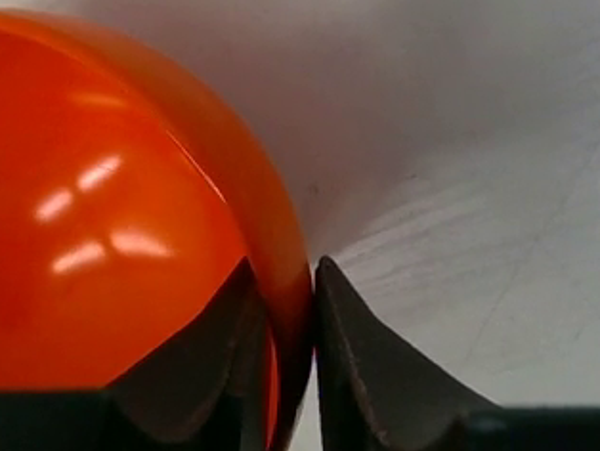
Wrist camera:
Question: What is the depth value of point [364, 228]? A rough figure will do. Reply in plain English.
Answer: The camera sees point [364, 228] at a depth of 0.18 m.

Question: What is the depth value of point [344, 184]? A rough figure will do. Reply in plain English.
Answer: The camera sees point [344, 184] at a depth of 0.18 m.

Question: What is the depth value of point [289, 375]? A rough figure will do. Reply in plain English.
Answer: The camera sees point [289, 375] at a depth of 0.13 m.

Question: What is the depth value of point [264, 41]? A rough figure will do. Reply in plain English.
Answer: The camera sees point [264, 41] at a depth of 0.17 m.

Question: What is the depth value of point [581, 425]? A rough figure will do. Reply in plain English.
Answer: The camera sees point [581, 425] at a depth of 0.04 m.

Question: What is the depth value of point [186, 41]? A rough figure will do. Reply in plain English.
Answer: The camera sees point [186, 41] at a depth of 0.17 m.

